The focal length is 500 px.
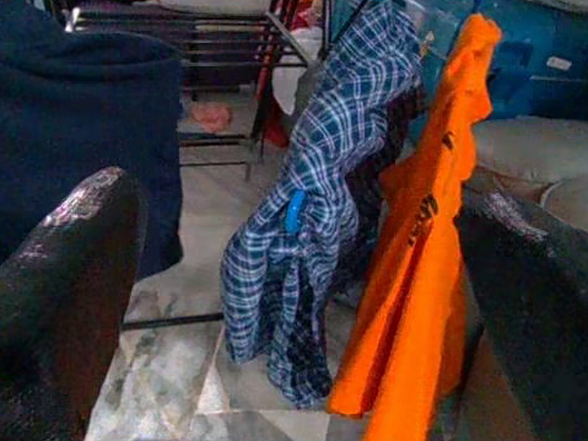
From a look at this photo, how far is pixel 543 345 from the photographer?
80 millimetres

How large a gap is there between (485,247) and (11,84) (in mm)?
336

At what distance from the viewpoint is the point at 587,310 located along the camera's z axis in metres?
0.07

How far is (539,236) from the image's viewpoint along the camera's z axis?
0.08m

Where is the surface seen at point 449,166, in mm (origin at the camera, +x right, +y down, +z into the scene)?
(133, -47, 432)

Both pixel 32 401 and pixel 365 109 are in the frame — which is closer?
pixel 32 401

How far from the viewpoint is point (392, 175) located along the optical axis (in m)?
0.49

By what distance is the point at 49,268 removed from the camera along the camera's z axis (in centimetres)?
6.5

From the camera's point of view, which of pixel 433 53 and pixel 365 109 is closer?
pixel 365 109

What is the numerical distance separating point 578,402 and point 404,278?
36.6 cm

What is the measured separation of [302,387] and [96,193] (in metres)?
0.47

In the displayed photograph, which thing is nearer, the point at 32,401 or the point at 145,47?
the point at 32,401

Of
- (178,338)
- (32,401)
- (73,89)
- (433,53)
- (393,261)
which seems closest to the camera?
(32,401)

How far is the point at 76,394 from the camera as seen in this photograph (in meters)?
0.07

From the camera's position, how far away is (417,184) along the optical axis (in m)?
0.45

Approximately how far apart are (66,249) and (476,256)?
74 millimetres

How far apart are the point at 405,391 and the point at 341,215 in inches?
6.58

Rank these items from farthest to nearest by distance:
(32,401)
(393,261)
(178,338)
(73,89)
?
(178,338)
(393,261)
(73,89)
(32,401)

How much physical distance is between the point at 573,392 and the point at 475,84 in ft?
1.40

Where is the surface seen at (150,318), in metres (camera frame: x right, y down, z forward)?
(-0.310, 0.211, 1.057)

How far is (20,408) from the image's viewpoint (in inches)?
2.37

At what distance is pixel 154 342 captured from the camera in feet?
3.31

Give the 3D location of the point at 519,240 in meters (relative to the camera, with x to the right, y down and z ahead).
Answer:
(0.038, 0.003, 0.086)
